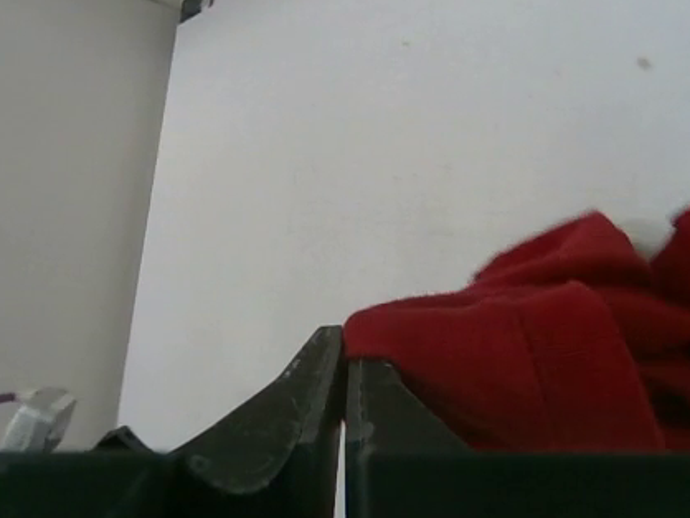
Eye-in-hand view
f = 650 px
[request] Give the 3D distance separating the surface at (x=5, y=45) and the surface at (x=248, y=457). Reply in plain English.
[reply] Somewhere around 83.6 cm.
[request] Estimate the extra distance from the camera to the surface at (x=151, y=376) compared with the surface at (x=568, y=165). Reply in plain English.
[reply] Roughly 44.6 cm.
[request] Need depth of the surface at (x=322, y=12) from the camera. Reply in plain English.
[reply] Estimated at 60.8 cm.
[request] Is the separation between the surface at (x=651, y=114) and the camera under 20 cm? True or false?
[reply] false
